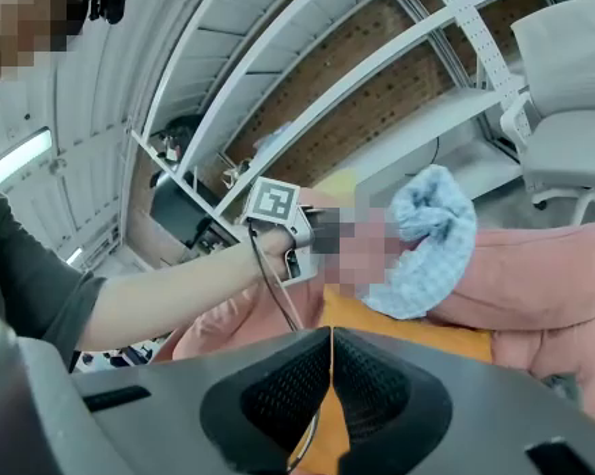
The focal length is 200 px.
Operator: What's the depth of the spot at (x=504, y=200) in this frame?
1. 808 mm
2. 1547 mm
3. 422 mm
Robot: 1. 808 mm
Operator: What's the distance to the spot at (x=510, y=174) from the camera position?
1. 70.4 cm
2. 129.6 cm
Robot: 1. 70.4 cm
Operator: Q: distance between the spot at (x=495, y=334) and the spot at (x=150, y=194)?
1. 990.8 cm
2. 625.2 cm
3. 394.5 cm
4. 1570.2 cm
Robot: 3. 394.5 cm
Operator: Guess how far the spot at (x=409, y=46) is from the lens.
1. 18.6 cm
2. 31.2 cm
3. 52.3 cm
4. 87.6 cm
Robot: 4. 87.6 cm
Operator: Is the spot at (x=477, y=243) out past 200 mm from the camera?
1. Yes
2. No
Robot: 1. Yes
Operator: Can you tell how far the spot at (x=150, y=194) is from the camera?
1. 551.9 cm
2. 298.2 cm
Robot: 2. 298.2 cm
